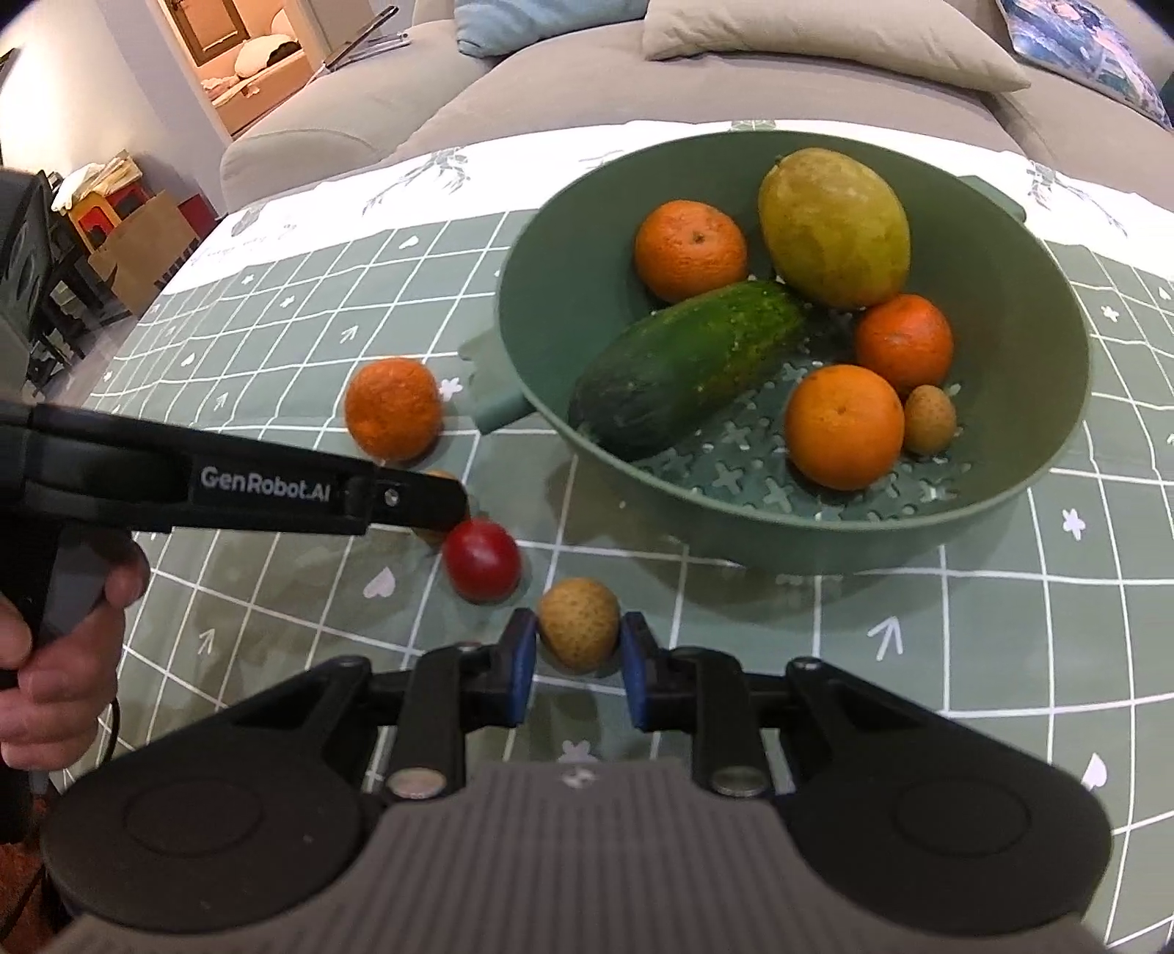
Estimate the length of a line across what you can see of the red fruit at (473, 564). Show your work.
Actual span: about 2.6 cm
Edges: (448, 575), (517, 546)
Span in pixels = sqrt((517 - 448)^2 + (575 - 546)^2) = 75 px
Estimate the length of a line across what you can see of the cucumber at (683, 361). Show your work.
Actual span: about 3.2 cm
Edges: (652, 315), (718, 412)
Span in pixels = sqrt((718 - 652)^2 + (412 - 315)^2) = 117 px
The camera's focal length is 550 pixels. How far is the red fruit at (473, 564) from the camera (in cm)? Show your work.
Depth = focal length * actual span / span in pixels = 550 * 2.6 / 75 = 19.1 cm
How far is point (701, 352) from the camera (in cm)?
14.2
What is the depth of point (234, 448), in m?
0.090
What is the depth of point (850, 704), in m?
0.076
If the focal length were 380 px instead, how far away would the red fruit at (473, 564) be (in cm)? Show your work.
Depth = focal length * actual span / span in pixels = 380 * 2.6 / 75 = 13.2 cm
